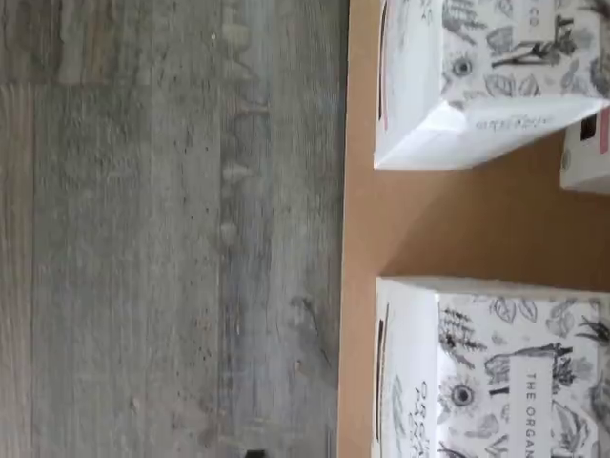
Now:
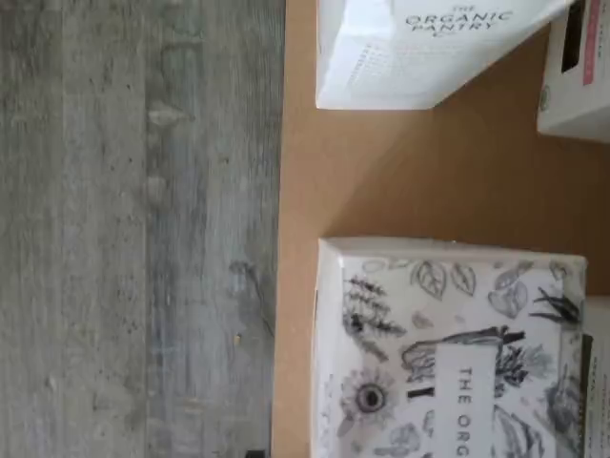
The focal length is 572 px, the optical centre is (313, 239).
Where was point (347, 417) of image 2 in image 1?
[445, 409]
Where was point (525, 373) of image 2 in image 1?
[574, 377]
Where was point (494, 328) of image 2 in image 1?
[551, 345]
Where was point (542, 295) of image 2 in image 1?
[584, 321]
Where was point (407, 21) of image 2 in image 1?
[477, 124]
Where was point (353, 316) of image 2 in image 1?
[447, 336]
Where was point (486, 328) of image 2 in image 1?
[545, 345]
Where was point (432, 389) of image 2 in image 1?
[507, 389]
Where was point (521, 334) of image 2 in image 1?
[570, 349]
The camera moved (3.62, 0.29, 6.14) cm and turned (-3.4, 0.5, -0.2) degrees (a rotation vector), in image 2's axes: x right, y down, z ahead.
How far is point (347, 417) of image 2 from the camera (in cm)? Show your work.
Match in image 1: (445, 409)
Lens distortion: small
With the camera's turn undone = (445, 409) rotated by (3.4, -0.5, 0.2) degrees = (437, 373)
Disparity in x = 437 − 347 = 90 px
Pixels from centre = 437 − 313 = 124 px
Depth = (focal length × move right − pixels from centre × move ahead) ÷ disparity = (572 × 3.62 − 124 × 6.14) ÷ 90 = (2070.64 − 761.36) ÷ 90 = 1309.28 ÷ 90 = 14.5 cm
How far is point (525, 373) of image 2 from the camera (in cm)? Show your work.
Match in image 1: (574, 377)
Lens distortion: small
With the camera's turn undone = (574, 377) rotated by (3.4, -0.5, 0.2) degrees = (564, 342)
Disparity in x = 564 − 525 = 39 px
Pixels from centre = 564 − 313 = 251 px
Depth = (focal length × move right − pixels from centre × move ahead) ÷ disparity = (572 × 3.62 − 251 × 6.14) ÷ 39 = (2070.64 − 1541.14) ÷ 39 = 529.5 ÷ 39 = 13.6 cm
